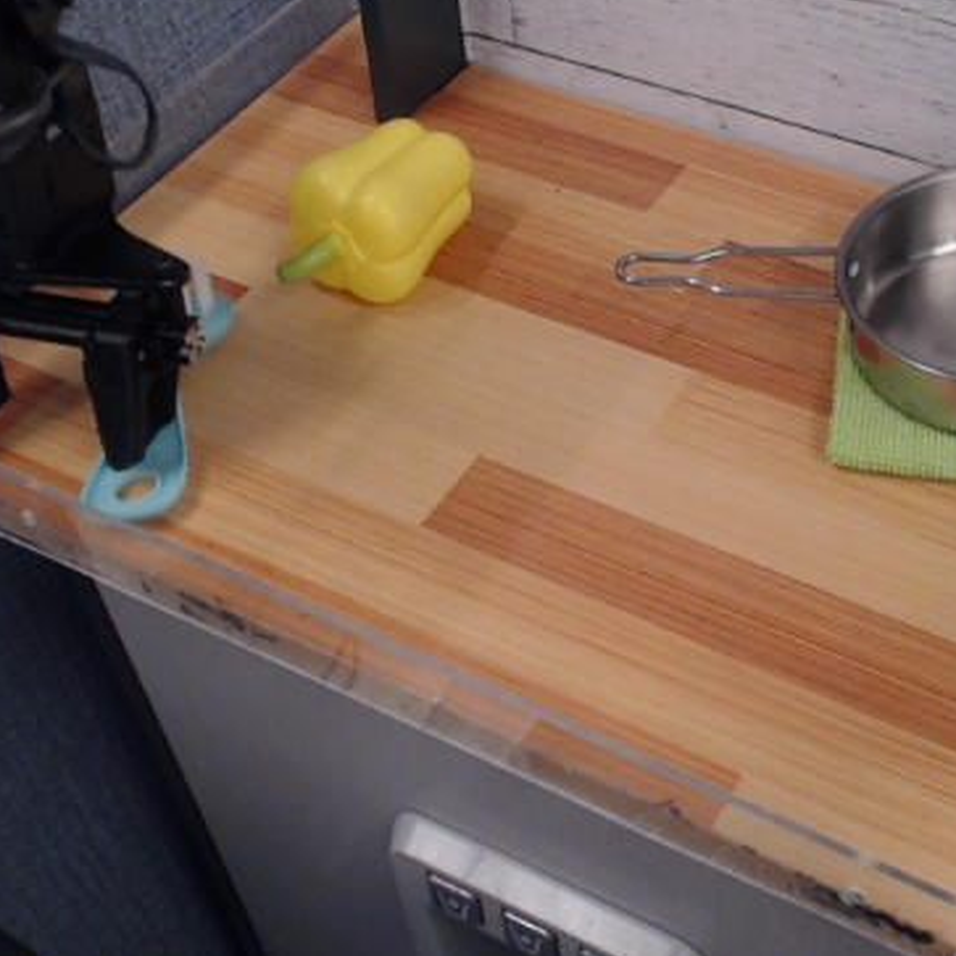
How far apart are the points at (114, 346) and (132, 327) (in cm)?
0.7
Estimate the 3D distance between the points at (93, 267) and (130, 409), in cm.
4.1
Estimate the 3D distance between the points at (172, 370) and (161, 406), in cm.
1.5
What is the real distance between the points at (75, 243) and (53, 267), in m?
0.012
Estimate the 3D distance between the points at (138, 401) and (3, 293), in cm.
5.0
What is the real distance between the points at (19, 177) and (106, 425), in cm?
7.6
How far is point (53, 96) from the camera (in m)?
0.421
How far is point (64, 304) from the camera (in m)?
0.446
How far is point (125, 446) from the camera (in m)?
0.456
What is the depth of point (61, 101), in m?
0.425
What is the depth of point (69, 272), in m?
0.427
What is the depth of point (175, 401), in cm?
47.2
